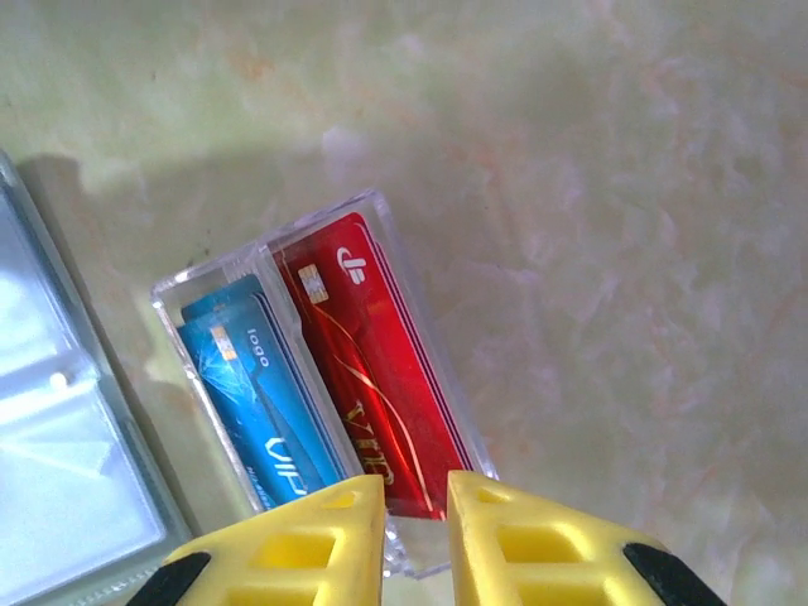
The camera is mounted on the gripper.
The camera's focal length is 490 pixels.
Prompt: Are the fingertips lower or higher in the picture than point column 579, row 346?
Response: lower

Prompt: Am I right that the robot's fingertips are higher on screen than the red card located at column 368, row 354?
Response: no

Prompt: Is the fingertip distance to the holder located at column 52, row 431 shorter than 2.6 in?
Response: no

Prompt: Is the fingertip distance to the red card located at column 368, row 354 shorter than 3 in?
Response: yes

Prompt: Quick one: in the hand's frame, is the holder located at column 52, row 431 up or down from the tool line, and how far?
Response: down 1.5 in

